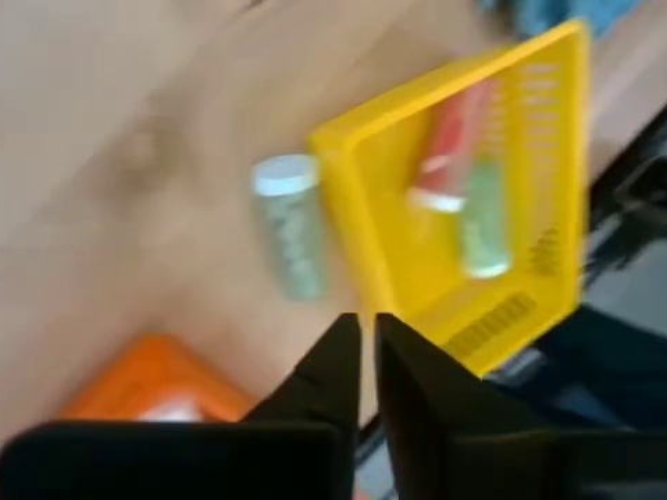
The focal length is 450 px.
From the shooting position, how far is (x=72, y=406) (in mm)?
197

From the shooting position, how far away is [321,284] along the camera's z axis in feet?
0.82

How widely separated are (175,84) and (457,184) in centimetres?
14.3

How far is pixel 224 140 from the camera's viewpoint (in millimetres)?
194

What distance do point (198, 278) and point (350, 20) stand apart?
0.14 m

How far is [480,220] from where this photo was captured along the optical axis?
261mm

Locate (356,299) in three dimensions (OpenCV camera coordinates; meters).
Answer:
(0.014, 0.031, 0.284)

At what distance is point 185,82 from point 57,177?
0.197 feet

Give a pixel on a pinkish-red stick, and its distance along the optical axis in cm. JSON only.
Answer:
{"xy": [455, 132], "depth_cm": 22.8}

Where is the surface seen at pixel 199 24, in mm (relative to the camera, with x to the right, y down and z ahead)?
(-51, -86, 169)

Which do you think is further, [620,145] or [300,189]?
[620,145]

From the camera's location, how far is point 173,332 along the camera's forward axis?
0.22 m

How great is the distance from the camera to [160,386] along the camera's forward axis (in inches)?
7.63

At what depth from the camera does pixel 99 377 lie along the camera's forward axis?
0.665ft

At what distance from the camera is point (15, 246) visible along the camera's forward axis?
164mm

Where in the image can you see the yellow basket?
[566, 165]

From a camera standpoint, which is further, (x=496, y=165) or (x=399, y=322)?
(x=496, y=165)

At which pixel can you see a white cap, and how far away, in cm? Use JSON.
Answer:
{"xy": [285, 175], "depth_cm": 20.6}

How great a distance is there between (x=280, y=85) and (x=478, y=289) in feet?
0.57

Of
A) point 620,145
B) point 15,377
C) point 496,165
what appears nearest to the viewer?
point 15,377
